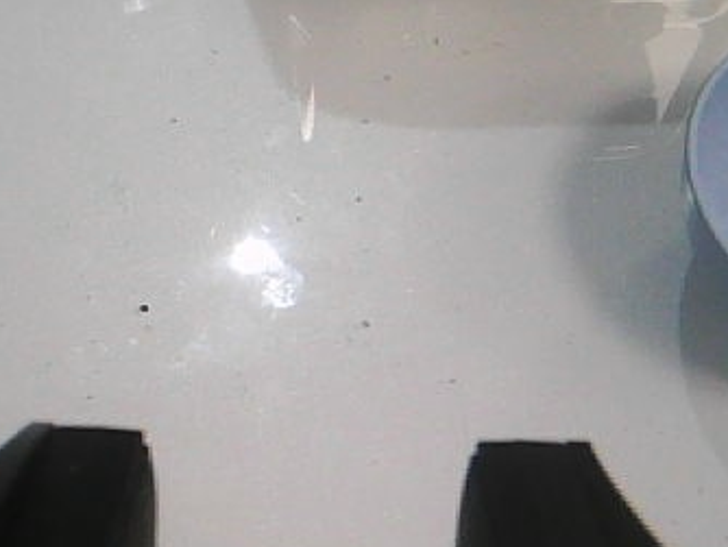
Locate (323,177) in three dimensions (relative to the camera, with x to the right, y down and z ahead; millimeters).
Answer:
(-15, -36, 403)

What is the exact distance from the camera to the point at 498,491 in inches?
4.09

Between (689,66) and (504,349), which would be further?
(689,66)

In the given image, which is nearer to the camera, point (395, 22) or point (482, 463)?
point (482, 463)

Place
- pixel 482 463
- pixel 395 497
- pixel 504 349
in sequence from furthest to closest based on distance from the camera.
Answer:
1. pixel 504 349
2. pixel 395 497
3. pixel 482 463

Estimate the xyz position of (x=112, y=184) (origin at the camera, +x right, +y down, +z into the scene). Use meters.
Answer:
(-0.095, -0.034, 0.399)

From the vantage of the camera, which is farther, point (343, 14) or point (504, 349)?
point (343, 14)

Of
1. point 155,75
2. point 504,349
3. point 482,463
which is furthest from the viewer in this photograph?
point 155,75

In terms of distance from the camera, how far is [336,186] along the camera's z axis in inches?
15.79

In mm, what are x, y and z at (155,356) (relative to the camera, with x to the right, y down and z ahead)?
(-71, 28, 364)

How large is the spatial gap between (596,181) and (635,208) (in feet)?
0.057

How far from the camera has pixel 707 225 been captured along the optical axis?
0.331 metres

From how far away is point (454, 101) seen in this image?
1.386 feet

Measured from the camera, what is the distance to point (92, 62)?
429 millimetres

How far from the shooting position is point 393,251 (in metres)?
0.387

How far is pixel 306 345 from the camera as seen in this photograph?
1.204 ft

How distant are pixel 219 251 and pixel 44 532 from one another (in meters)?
0.291

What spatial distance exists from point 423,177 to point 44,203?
5.61 inches

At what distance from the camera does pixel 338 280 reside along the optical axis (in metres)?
0.381

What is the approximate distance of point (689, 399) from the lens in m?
0.361

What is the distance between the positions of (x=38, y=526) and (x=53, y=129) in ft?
1.104

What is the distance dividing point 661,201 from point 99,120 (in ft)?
0.710

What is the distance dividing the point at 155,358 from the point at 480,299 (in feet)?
0.377
